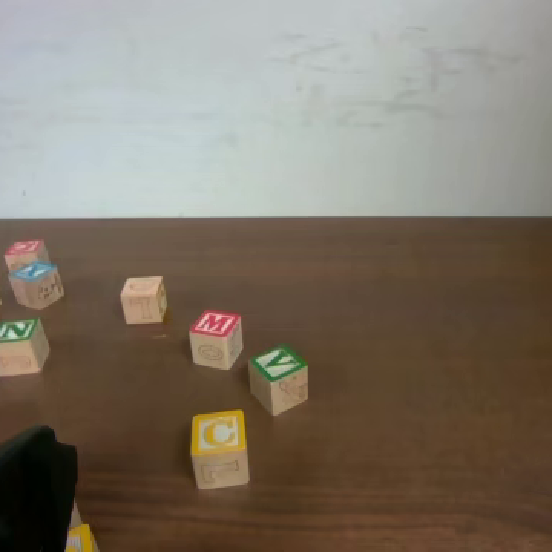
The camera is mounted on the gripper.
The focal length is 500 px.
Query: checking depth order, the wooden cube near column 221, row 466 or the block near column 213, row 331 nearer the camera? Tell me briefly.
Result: Looks like the wooden cube.
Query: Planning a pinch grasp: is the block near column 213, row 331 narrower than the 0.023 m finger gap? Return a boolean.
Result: false
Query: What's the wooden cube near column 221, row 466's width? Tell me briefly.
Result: Looks like 0.030 m.
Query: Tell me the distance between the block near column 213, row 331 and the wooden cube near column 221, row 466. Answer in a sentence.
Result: They're about 0.111 m apart.
